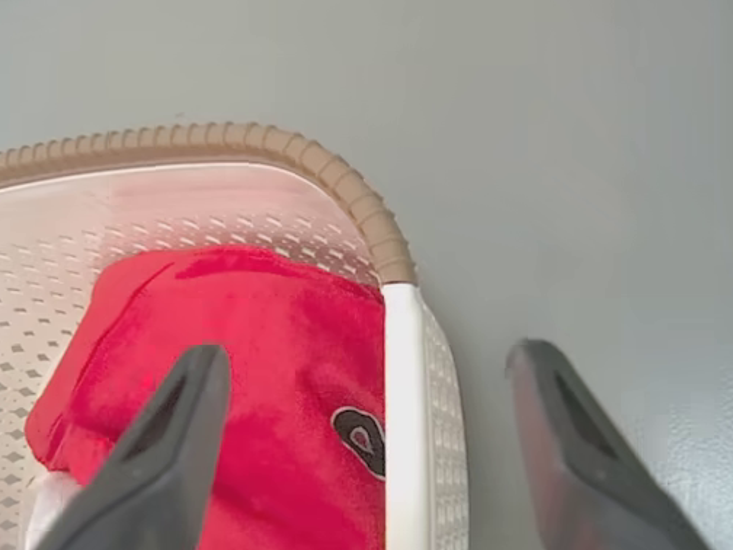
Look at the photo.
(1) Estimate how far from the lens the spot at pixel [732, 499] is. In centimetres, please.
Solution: 26.1 cm.
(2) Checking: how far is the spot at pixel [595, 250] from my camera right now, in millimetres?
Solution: 304 mm.
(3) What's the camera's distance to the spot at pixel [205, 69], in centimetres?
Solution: 41.8 cm.
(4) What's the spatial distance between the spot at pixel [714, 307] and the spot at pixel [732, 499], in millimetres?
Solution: 73 mm.
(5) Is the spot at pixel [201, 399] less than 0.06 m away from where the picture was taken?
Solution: No.
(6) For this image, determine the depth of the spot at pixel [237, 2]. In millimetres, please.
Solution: 421 mm.
